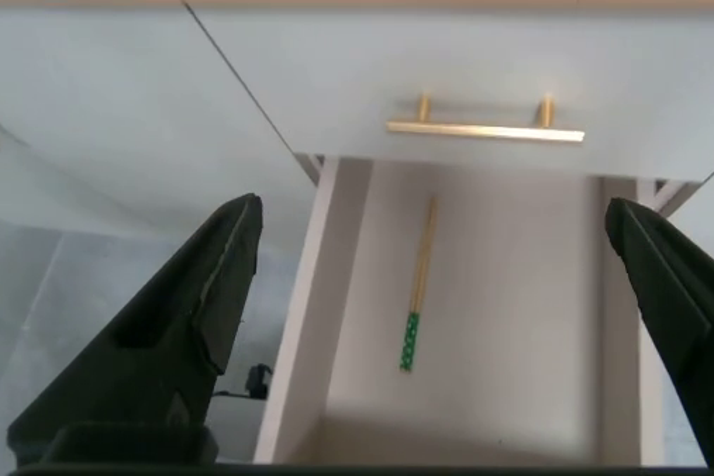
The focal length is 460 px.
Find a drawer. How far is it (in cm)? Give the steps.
Position in the image: (495, 404)
Endpoints: (289, 310), (603, 317)
Size in pixels = √((603 - 289)² + (317 - 310)²) = 314 px
True size ≈ 36.5 cm
Distance from the camera = focal length · true size / size in pixels = 460 · 36.5 / 314 = 53.5 cm
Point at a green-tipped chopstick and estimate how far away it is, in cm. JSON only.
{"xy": [407, 358], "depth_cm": 56.4}
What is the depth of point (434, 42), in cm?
26.6
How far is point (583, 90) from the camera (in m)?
0.288
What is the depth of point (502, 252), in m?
0.590
